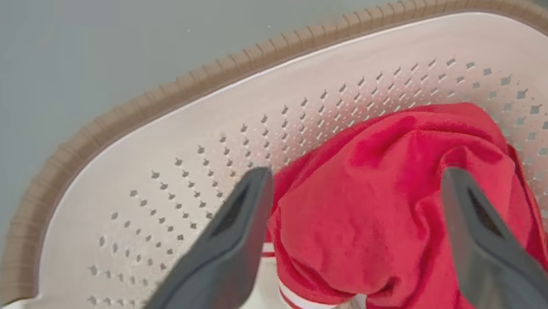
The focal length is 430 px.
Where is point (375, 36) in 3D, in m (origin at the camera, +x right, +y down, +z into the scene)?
(0.050, -0.058, 0.205)

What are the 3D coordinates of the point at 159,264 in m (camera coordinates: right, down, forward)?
(-0.059, 0.058, 0.235)

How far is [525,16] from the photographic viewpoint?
8.21 inches

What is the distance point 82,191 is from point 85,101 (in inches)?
6.44

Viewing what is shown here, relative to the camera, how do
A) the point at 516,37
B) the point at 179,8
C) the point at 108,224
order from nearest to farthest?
the point at 108,224, the point at 516,37, the point at 179,8

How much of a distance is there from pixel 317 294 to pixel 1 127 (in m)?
0.225

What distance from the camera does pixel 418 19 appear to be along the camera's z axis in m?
0.208

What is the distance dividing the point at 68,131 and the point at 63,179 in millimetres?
158

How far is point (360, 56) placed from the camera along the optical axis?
0.700 feet

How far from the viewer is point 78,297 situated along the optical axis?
0.156 meters

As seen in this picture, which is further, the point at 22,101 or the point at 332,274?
the point at 22,101

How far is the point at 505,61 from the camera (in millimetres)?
228

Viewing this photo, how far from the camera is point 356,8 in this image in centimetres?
35.6

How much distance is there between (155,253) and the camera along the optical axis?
0.227 m

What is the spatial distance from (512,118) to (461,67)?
48mm

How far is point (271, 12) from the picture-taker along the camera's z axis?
346 mm

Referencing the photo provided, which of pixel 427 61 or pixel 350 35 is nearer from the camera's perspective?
pixel 350 35
